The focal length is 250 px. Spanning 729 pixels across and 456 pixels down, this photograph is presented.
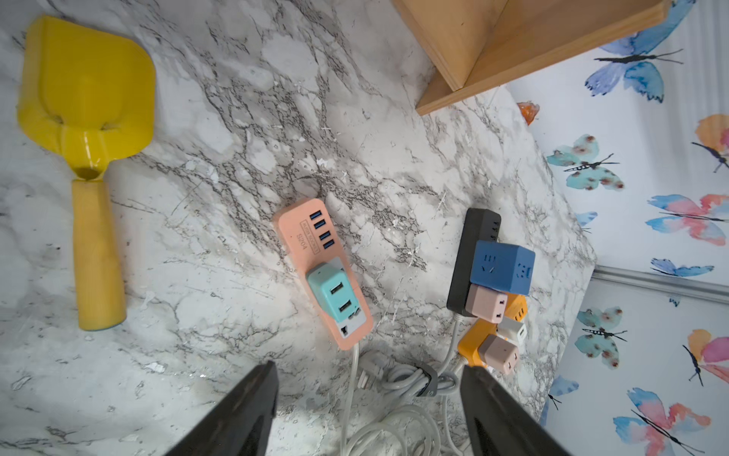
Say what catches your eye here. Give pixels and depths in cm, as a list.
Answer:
- blue cube (500,268): 34.2 cm
- teal adapter (335,295): 22.2 cm
- end socket (347,330): 28.7 cm
- pink power strip (299,237): 24.9 cm

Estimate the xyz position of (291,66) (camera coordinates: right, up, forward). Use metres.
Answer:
(-0.077, 0.156, 0.257)

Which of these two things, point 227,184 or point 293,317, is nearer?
point 227,184

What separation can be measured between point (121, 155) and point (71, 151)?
24 millimetres

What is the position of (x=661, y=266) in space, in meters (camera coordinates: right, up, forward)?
(0.684, -0.074, 0.592)

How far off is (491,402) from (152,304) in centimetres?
26.6

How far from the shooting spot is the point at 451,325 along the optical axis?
0.422 m

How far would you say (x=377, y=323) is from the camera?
0.345 metres

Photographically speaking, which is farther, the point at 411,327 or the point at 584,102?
the point at 584,102

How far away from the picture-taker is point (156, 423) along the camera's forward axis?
0.229m

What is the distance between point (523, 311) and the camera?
0.474 m

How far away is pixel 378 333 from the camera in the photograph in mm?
347

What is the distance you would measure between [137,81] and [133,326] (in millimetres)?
183

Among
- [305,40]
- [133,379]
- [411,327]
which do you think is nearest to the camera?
[133,379]

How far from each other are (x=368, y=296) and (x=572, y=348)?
2.239 feet

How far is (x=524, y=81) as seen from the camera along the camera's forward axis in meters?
0.430

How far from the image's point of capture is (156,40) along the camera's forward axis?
20.4cm

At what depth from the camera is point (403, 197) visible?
0.345 m
